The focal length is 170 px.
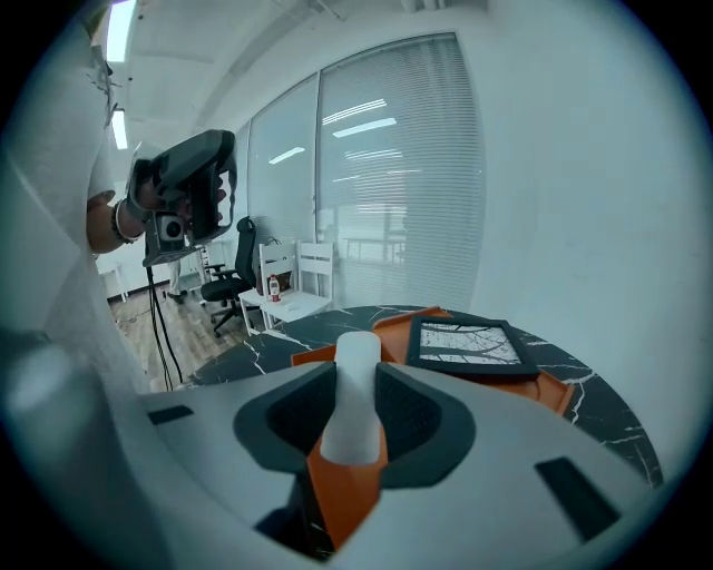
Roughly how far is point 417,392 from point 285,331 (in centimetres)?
35.4

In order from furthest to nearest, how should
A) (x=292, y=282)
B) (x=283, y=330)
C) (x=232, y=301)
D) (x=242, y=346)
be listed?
(x=232, y=301) → (x=292, y=282) → (x=283, y=330) → (x=242, y=346)

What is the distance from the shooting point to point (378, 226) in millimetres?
1035

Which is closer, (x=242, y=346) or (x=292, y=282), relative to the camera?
(x=242, y=346)

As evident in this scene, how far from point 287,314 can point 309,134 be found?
1.390 meters

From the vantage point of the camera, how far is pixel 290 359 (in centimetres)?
27.6

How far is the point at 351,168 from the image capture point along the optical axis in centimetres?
99.8

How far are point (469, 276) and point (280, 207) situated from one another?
160.7 centimetres

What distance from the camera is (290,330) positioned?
0.367 metres

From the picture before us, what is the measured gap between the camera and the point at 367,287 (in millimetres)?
1185

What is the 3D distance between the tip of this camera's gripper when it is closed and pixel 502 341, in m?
0.209

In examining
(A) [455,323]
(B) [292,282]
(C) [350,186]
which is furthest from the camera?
(B) [292,282]

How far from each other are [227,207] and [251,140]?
225.6cm

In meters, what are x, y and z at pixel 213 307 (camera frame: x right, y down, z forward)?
(-2.084, 0.398, 2.000)

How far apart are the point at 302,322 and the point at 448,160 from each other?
3.423 ft

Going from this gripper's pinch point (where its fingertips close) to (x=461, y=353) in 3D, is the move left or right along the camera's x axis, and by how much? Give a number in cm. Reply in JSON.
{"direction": "right", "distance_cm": 13.0}

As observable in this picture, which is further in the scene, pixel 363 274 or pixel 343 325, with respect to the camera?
pixel 363 274

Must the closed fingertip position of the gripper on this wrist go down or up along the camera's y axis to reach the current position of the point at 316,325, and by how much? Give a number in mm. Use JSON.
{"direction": "down", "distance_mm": 56}

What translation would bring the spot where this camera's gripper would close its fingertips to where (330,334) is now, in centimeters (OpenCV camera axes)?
(-4.9, 6.6, 25.1)

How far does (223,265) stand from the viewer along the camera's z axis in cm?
171.0

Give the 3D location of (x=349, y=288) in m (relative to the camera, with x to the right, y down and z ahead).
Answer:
(-0.049, 0.062, 1.268)

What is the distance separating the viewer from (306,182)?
118.3 cm

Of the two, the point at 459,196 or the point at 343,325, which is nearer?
the point at 343,325

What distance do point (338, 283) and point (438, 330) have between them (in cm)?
112.8

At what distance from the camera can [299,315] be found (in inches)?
40.48

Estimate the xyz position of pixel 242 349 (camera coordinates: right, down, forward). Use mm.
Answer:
(-229, 138, 287)

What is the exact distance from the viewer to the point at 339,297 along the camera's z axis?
53.26 inches
